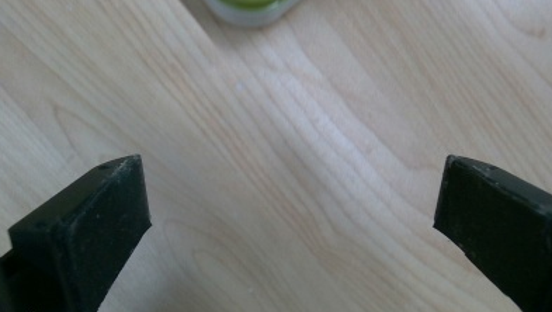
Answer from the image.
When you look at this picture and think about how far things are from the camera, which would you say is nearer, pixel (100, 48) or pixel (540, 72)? Pixel (100, 48).
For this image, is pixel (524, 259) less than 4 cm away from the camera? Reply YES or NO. NO.
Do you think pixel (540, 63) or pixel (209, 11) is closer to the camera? Pixel (209, 11).
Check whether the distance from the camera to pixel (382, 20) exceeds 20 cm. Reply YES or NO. NO.
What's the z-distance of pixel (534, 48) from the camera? Approx. 16.9 cm.
